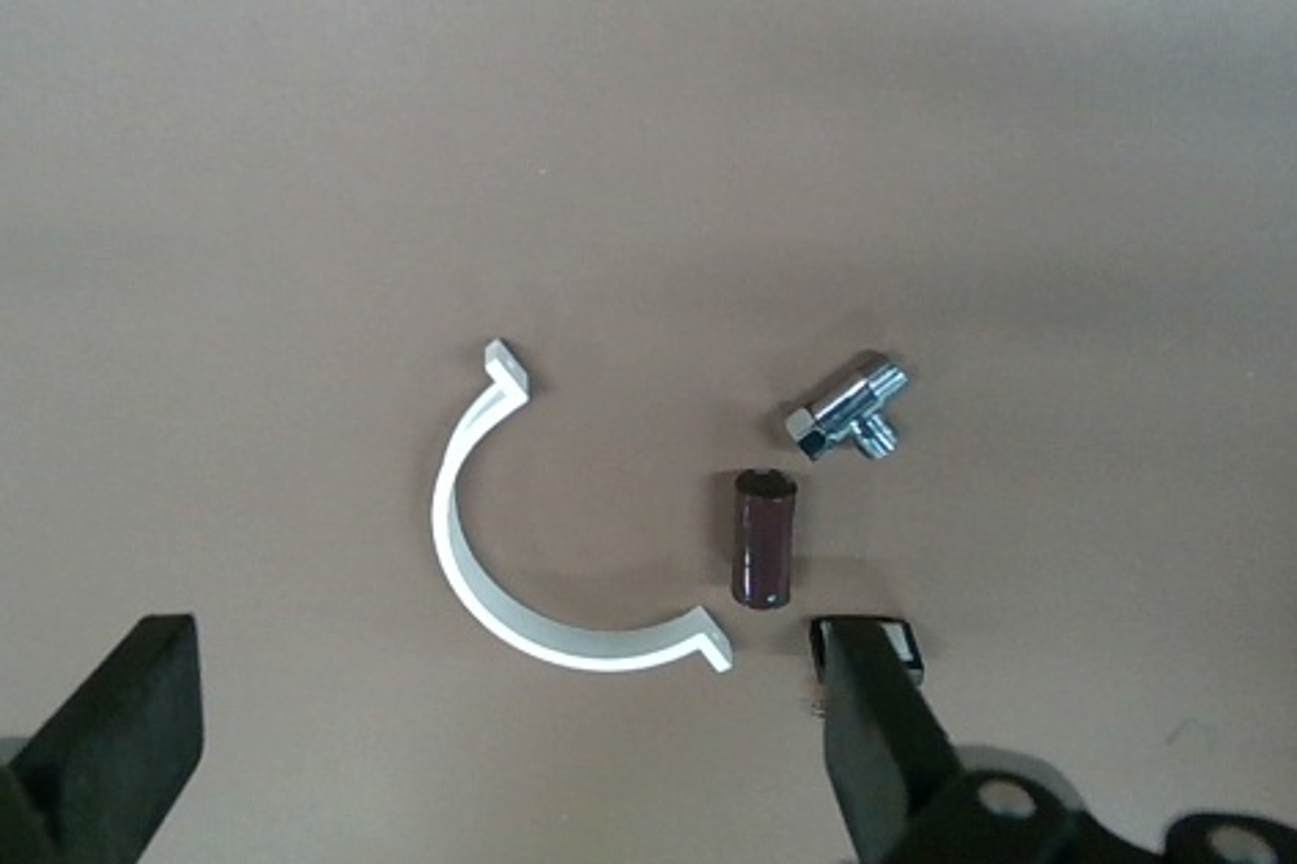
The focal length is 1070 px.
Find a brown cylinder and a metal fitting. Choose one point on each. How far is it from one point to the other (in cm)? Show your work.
Brown cylinder: at (763, 492), depth ≈ 49.7 cm
Metal fitting: at (848, 415), depth ≈ 48.7 cm
Offset across the image ≈ 5.3 cm
Depth offset = 49.7 − 48.7 = 1.0 cm
Distance = √(offset across the image² + depth offset²) = √(5.3² + 1.0²) = 5.4 cm
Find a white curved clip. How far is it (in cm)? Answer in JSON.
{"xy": [574, 648], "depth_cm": 53.1}
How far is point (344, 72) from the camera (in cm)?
47.0
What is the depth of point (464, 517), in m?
0.531
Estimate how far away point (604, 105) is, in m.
0.470
